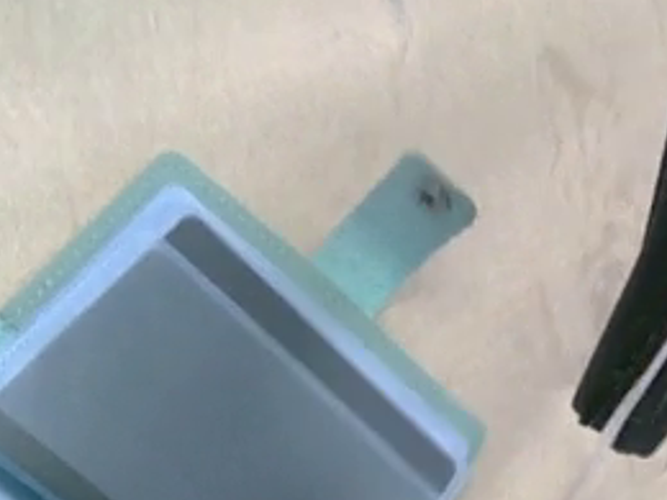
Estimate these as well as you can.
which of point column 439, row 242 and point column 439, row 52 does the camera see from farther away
point column 439, row 52
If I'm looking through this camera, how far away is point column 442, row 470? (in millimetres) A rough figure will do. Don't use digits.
two hundred sixty-four millimetres
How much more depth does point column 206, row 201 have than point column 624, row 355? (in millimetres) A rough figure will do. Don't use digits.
ninety millimetres
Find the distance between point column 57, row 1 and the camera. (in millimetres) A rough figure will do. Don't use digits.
two hundred eighty millimetres
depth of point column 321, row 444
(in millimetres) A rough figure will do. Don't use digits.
two hundred fifty-one millimetres
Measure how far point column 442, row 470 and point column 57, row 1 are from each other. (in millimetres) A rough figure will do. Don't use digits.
one hundred thirty-nine millimetres
